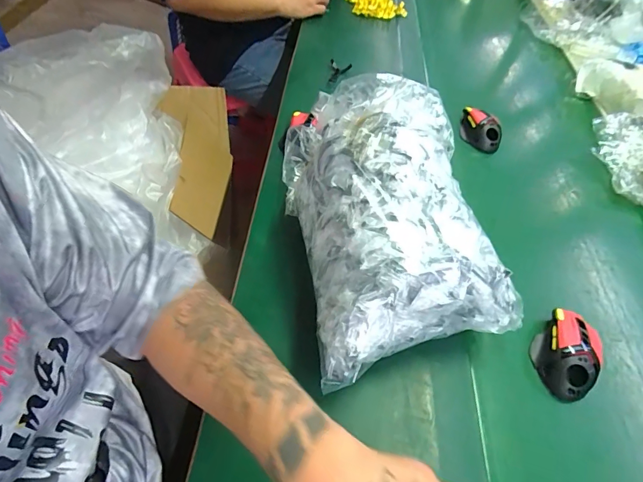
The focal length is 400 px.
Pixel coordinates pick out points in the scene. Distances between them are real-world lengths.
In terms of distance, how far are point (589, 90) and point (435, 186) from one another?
682 mm

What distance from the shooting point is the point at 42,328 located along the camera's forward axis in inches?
11.12

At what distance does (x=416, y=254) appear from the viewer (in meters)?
0.413

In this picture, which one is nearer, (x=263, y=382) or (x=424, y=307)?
(x=263, y=382)

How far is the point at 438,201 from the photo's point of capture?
1.480 feet

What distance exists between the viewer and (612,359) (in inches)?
19.80

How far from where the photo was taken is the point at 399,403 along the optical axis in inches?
17.40

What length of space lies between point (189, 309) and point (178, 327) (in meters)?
0.017

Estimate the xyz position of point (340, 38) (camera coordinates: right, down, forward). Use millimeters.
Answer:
(43, -472, 922)

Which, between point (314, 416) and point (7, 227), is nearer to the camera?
point (7, 227)

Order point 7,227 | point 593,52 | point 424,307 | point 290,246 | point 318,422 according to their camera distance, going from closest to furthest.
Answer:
point 7,227 → point 318,422 → point 424,307 → point 290,246 → point 593,52

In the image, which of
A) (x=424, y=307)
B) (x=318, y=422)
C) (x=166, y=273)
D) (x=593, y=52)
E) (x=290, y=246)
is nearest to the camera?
(x=318, y=422)

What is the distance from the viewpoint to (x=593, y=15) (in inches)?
41.40

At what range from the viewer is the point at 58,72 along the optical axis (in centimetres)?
74.2

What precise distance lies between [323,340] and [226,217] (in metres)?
0.767

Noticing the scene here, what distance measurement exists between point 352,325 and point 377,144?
0.706ft

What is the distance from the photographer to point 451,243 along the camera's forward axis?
430 millimetres

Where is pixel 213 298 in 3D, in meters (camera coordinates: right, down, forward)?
(-0.100, 0.054, 0.366)

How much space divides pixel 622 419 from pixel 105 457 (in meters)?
0.559

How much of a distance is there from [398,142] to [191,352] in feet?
1.050

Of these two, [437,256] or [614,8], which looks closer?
[437,256]

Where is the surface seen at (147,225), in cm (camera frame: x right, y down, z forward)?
(-16.3, -1.4, 37.0)

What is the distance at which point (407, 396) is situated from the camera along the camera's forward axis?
1.462ft
